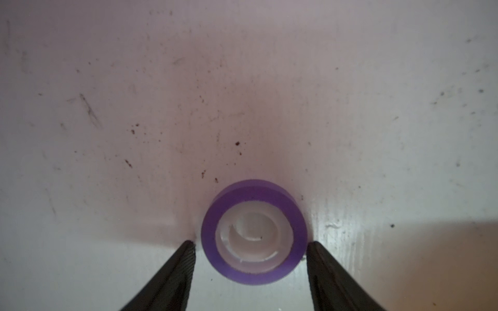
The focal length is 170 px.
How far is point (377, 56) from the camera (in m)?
0.076
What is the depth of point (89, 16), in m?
0.077
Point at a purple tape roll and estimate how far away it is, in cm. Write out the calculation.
Position in the image: (253, 189)
Edge pixels: (227, 187), (278, 279)
Apparent size = sqrt((278 - 227)^2 + (279 - 187)^2) = 105 px
Actual size ≈ 5.6 cm
Depth = focal length * actual size / apparent size = 170 * 5.6 / 105 = 9.1 cm
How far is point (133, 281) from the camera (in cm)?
10.6
